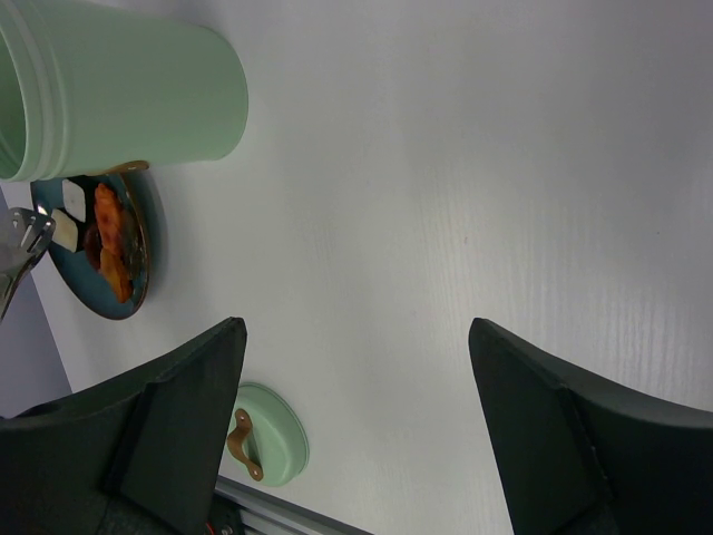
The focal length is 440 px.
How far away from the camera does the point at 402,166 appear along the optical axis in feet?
0.949

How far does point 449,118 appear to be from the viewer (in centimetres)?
26.4

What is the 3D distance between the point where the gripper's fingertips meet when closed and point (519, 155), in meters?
0.162

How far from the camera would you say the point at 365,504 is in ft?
1.334

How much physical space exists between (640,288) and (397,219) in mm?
151

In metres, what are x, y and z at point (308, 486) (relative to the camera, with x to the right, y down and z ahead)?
(-0.054, 0.219, 0.444)

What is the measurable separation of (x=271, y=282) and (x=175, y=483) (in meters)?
0.295

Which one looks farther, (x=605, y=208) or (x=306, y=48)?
(x=306, y=48)

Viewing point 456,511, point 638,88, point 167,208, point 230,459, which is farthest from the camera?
point 230,459

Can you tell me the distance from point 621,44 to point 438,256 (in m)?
0.151

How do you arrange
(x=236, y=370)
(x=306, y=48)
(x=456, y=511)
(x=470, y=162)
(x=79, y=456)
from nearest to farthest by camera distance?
(x=79, y=456) < (x=236, y=370) < (x=470, y=162) < (x=306, y=48) < (x=456, y=511)

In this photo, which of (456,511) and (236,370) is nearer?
(236,370)

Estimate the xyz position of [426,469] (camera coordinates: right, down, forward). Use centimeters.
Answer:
(5.3, 16.2, 35.5)

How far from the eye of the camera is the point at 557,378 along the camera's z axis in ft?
0.299

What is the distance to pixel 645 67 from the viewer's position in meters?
0.209

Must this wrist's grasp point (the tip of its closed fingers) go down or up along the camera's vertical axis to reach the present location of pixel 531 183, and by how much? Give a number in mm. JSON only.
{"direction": "up", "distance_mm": 71}

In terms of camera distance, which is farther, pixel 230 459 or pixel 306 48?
pixel 230 459

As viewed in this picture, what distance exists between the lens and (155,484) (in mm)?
85

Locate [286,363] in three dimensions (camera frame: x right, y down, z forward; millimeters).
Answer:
(-69, 85, 406)

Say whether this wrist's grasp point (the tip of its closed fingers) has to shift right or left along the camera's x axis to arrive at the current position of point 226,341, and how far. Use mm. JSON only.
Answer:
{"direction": "left", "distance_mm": 38}

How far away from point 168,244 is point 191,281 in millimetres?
45

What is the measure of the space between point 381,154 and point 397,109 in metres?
0.030

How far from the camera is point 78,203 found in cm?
45.5

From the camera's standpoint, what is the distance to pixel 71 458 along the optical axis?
0.201 ft

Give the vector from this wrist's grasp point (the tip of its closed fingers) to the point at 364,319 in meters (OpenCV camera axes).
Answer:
(0.005, 0.017, 0.194)

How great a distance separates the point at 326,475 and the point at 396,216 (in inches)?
10.69

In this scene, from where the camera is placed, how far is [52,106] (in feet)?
0.746
